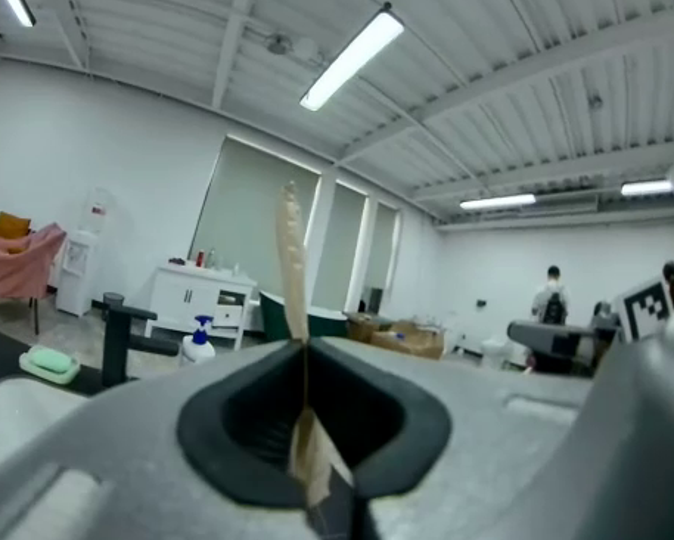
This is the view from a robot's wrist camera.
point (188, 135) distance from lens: 197.3 cm.
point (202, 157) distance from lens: 213.6 cm.
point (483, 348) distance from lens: 330.7 cm.
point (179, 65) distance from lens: 135.6 cm.
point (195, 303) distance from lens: 188.5 cm.
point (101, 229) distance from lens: 145.2 cm.
